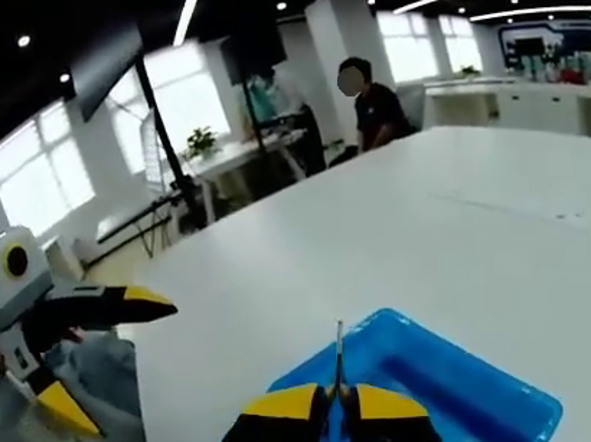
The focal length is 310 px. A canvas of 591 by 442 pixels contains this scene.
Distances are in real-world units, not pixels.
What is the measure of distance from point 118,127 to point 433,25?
573.0 cm

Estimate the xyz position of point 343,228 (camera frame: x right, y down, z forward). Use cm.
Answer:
(8.3, 1.2, 52.1)

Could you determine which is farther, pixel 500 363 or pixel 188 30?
pixel 188 30

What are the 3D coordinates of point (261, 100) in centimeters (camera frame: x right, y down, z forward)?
(-22.7, -76.0, 180.8)

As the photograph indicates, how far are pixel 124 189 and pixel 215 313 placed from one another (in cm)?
397.6

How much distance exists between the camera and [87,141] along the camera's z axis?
3.32 metres

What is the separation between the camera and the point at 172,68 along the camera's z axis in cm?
359.5

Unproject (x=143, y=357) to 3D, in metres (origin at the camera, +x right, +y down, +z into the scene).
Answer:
(-0.217, 0.184, 0.356)

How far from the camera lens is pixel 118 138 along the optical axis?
3.50 metres

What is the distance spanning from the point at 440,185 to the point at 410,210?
125 mm

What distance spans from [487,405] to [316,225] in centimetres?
44.5

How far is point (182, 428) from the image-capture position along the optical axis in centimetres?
23.5

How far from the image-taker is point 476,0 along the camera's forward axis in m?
3.79

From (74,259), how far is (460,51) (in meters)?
7.60

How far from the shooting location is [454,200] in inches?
18.89

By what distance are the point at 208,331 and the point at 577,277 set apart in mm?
457

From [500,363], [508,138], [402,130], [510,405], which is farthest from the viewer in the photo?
[402,130]

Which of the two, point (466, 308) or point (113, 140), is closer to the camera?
point (466, 308)

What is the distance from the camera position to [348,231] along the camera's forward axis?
50.6 cm

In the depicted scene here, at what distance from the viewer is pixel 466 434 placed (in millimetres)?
149

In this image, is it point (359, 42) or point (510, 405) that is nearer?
point (510, 405)

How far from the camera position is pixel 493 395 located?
5.60 inches

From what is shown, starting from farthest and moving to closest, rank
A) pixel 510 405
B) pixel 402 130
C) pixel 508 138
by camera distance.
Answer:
pixel 402 130
pixel 508 138
pixel 510 405
